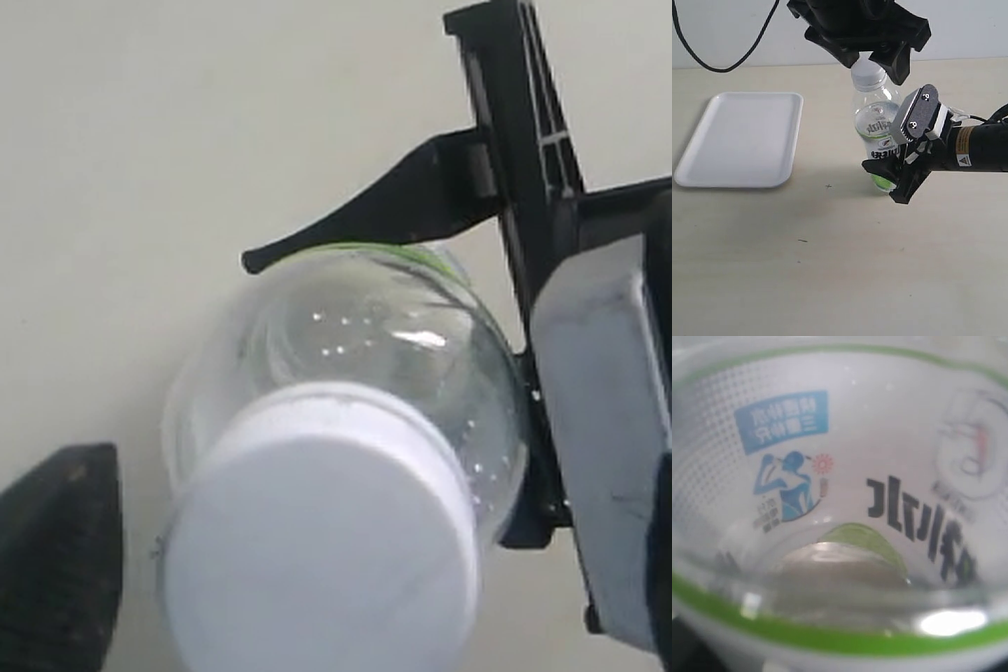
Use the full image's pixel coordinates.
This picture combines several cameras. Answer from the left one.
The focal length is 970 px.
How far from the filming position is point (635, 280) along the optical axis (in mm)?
166

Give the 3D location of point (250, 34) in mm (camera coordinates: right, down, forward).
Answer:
(-32, -112, 357)

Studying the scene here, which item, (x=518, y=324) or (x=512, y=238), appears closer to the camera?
(x=512, y=238)

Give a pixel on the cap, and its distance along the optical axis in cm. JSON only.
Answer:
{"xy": [319, 554], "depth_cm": 12.7}

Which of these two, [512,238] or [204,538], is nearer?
[204,538]

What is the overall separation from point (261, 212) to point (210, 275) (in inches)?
1.17

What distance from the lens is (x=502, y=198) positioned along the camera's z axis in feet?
0.79

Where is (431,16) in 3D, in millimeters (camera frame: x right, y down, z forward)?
(36, -122, 362)

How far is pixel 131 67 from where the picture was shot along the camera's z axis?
354 millimetres

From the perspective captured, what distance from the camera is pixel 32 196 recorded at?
350mm

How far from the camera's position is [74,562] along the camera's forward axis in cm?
10.6

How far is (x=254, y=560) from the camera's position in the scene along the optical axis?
0.13 metres

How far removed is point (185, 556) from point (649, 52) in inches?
12.15

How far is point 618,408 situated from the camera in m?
0.17

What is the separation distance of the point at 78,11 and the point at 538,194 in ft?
0.68

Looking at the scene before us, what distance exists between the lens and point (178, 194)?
354 millimetres

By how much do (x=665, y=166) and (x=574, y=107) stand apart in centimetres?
4.2

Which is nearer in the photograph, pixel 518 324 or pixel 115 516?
pixel 115 516
